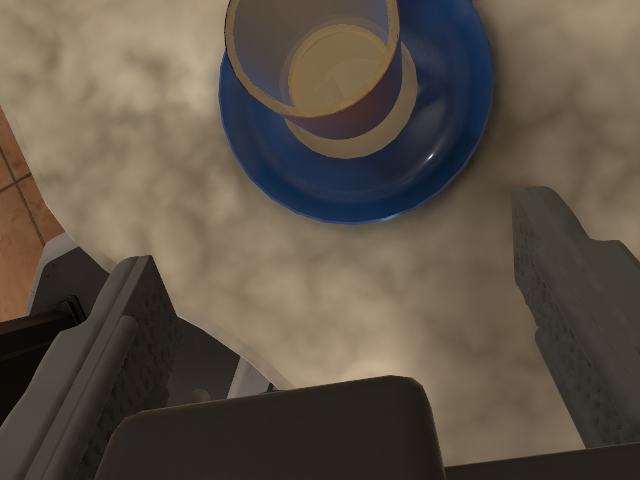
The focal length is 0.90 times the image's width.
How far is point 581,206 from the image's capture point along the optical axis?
297mm

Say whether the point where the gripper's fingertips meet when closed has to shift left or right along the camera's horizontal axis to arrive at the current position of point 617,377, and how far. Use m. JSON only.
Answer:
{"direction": "right", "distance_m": 0.042}

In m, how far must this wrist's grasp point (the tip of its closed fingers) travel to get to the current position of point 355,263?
0.16

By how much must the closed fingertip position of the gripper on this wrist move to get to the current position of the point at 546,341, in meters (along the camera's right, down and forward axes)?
(0.047, 0.016, -0.028)

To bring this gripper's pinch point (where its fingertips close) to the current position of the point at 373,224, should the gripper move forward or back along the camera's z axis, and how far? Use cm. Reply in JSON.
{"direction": "forward", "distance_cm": 15.9}

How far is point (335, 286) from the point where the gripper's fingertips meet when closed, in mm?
165

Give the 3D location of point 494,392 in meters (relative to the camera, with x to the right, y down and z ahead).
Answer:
(0.093, 0.081, 0.308)

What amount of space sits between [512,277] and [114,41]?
263 millimetres

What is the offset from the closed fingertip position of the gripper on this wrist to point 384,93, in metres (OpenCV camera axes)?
(0.021, -0.064, 0.065)

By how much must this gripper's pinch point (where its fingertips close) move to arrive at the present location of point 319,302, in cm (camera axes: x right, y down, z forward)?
(-0.4, 2.8, 16.6)

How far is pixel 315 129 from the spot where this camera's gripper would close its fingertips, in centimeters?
9.6

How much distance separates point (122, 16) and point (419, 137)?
18.7cm

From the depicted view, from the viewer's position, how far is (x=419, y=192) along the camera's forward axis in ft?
0.96

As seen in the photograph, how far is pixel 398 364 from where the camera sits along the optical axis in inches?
12.48

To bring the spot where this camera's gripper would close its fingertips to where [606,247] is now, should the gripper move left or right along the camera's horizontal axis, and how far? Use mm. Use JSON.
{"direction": "right", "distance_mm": 54}

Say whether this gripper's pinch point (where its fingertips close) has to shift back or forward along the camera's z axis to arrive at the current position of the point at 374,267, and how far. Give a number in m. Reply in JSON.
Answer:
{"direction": "forward", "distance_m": 0.159}

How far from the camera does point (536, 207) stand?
0.14 metres

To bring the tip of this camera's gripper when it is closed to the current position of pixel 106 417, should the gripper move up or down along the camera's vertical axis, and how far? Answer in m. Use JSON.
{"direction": "down", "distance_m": 0.029}

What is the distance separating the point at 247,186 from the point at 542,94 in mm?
165

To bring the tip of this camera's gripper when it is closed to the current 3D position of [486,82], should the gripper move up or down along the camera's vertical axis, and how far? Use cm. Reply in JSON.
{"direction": "up", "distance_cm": 8.4}
